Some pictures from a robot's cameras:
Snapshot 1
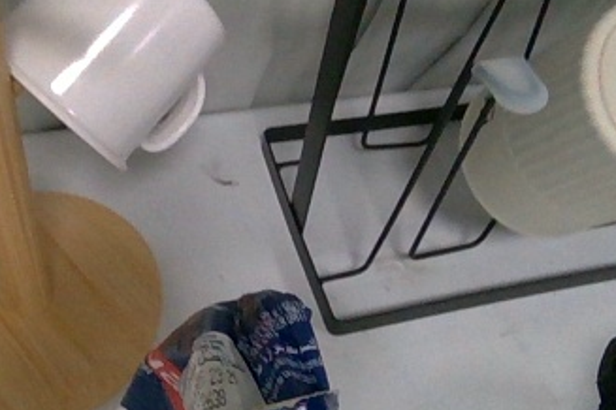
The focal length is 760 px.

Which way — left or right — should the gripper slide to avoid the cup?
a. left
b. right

b

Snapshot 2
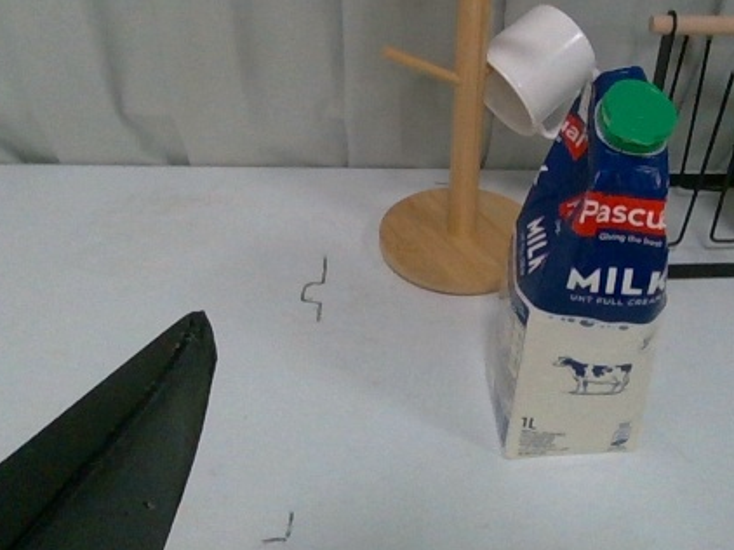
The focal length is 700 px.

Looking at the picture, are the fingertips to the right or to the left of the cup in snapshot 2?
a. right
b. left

b

